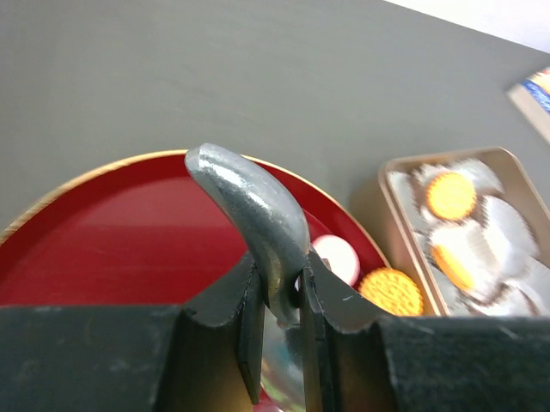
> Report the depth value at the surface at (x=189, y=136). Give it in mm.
It's 293 mm away.
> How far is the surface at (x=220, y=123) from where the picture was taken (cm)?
About 30.9 cm from the camera.
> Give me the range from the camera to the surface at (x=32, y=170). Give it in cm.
Its depth is about 23.7 cm.
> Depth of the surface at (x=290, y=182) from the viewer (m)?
The surface at (x=290, y=182) sits about 0.282 m away.
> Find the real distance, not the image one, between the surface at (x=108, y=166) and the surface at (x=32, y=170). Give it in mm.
Close to 57 mm.
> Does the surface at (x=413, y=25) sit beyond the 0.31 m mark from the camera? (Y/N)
Y
